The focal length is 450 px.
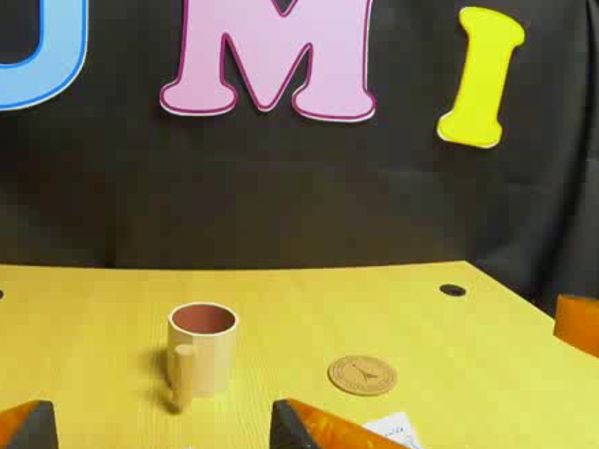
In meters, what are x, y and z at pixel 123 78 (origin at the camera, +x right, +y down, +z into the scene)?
(-0.242, -0.242, 0.559)

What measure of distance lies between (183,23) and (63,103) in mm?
222

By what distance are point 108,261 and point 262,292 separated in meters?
0.28

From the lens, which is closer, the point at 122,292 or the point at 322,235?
the point at 122,292

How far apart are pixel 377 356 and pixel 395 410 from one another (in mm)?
112

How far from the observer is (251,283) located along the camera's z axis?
751 millimetres

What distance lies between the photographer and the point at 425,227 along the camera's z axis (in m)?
0.86

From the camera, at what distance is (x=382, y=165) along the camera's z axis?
76.5cm

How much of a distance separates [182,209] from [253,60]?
0.973 ft

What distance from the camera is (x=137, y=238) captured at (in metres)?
0.71

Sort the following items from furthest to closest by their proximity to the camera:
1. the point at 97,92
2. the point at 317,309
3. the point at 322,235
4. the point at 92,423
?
the point at 322,235
the point at 317,309
the point at 97,92
the point at 92,423

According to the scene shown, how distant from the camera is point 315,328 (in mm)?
627

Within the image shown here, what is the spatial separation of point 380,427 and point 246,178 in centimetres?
47.1

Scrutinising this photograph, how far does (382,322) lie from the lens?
663mm

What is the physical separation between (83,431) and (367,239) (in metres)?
0.62

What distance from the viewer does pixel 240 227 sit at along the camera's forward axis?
29.62 inches

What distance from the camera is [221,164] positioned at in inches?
26.74

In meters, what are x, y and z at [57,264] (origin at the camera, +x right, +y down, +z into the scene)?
(-0.423, 0.084, 0.686)

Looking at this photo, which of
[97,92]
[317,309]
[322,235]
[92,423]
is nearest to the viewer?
[92,423]

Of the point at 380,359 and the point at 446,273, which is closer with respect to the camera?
the point at 380,359

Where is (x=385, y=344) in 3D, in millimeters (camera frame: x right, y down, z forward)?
(131, 190, 601)

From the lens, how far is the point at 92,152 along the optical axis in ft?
1.98

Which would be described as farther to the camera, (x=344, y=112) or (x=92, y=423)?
(x=344, y=112)
